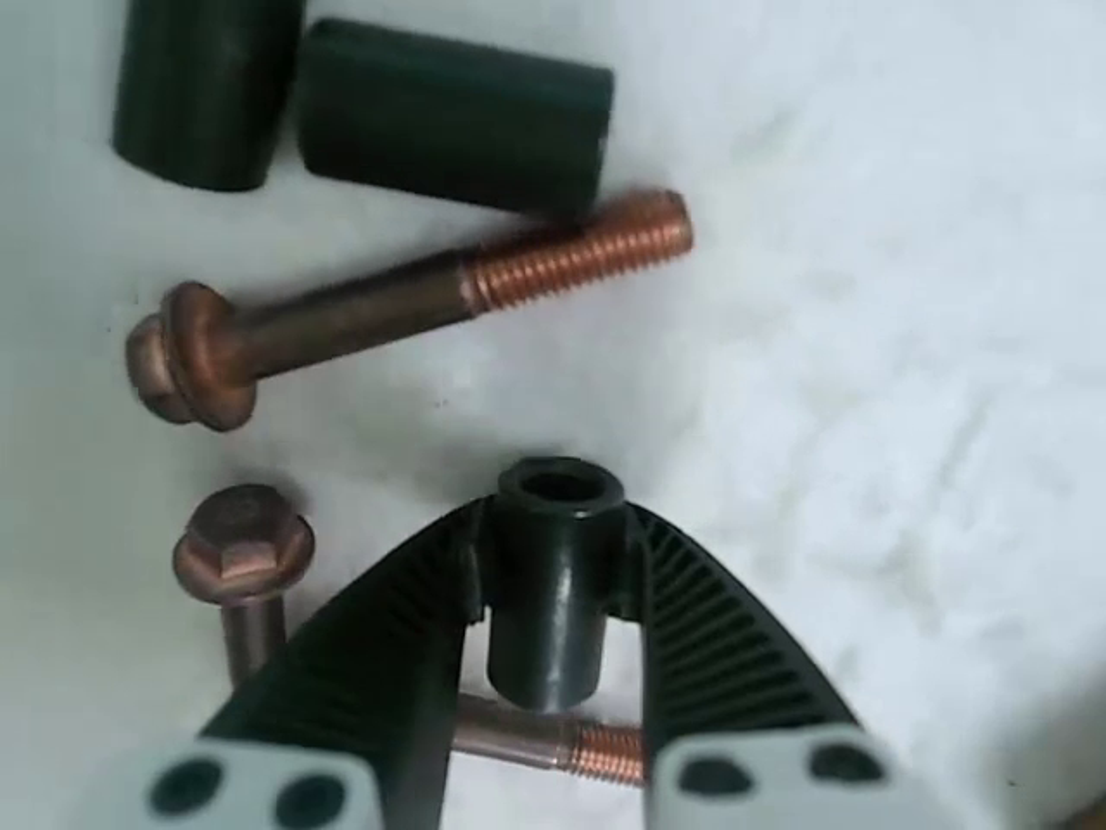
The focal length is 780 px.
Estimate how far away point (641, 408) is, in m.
0.124
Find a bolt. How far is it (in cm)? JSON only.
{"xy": [201, 353], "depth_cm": 11.5}
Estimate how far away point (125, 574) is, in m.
0.144
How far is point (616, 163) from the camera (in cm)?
10.9
